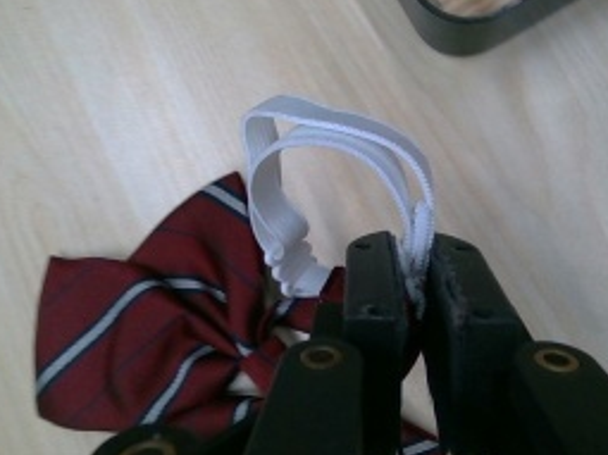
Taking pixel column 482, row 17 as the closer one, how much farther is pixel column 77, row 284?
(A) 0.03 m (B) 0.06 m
(B)
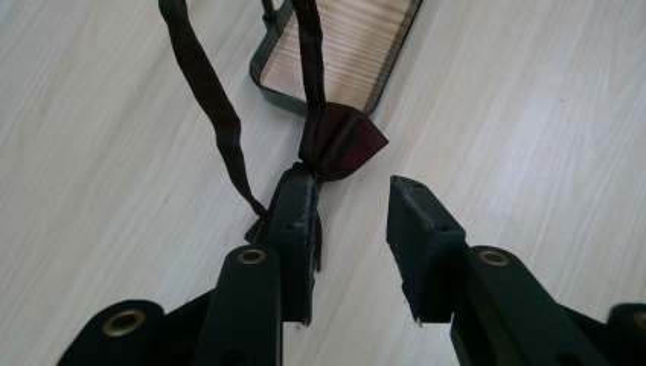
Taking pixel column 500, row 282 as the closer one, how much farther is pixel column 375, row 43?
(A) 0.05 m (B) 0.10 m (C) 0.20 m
(C)
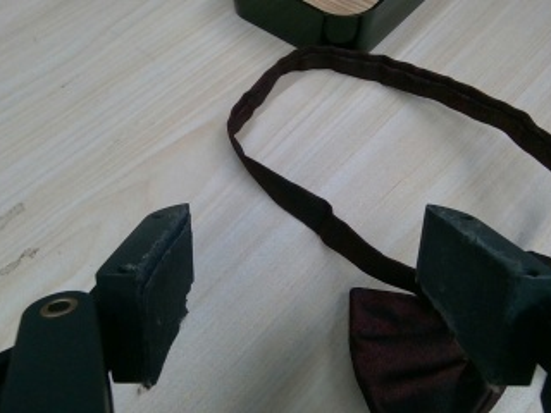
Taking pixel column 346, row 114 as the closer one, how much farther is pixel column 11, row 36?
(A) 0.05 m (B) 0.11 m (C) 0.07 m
(A)
